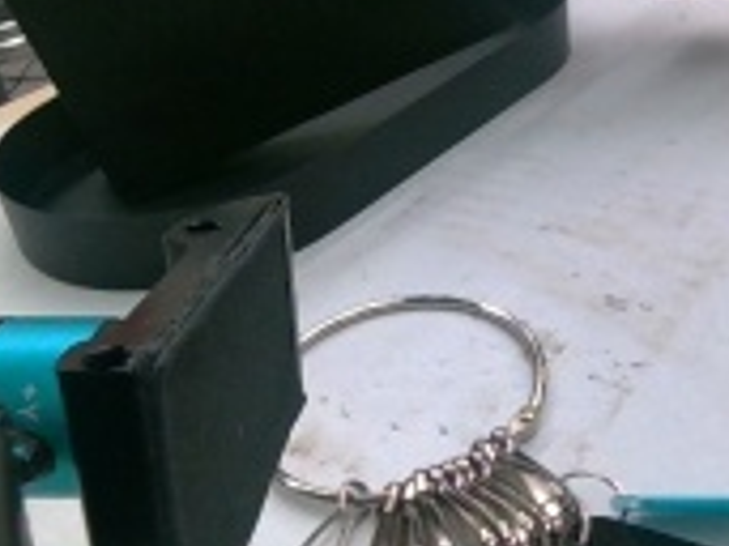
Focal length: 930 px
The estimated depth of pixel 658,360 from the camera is 0.264 meters.
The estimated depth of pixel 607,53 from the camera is 0.452 meters.
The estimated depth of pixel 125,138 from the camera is 0.390 meters.
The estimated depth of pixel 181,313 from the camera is 0.081 meters.
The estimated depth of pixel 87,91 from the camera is 0.379 meters.
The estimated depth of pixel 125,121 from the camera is 0.388 meters.
